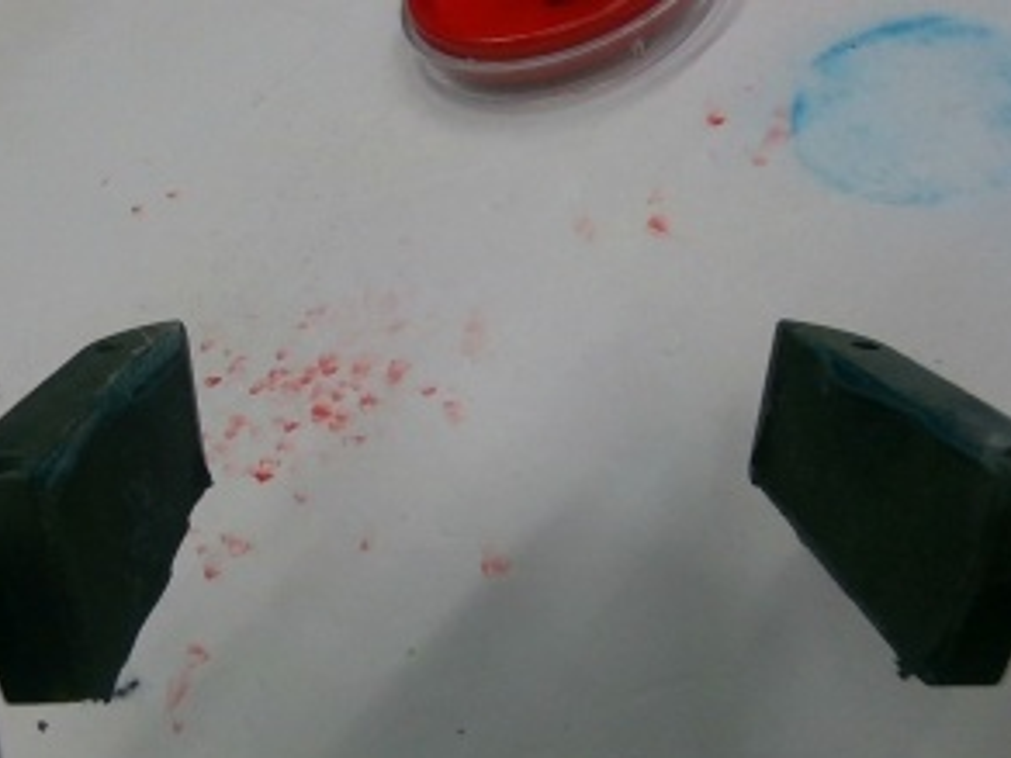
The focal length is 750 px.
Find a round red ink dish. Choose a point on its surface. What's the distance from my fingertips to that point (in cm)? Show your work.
Where the fingertips would meet: at (473, 383), depth ≈ 10.8 cm
Round red ink dish: at (514, 46), depth ≈ 16.8 cm
Forward = object depth - fingertip depth = 16.8 - 10.8 = 6.0 cm
Right of the fingertips ≈ 1.2 cm
Down from the fingertips ≈ -7.8 cm
Straight-line distance = √(forward² + right² + down²) = √(6.0² + 1.2² + (-7.8)²) = 9.9 cm
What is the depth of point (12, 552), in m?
0.070
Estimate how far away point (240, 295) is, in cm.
17.9
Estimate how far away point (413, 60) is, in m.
0.203
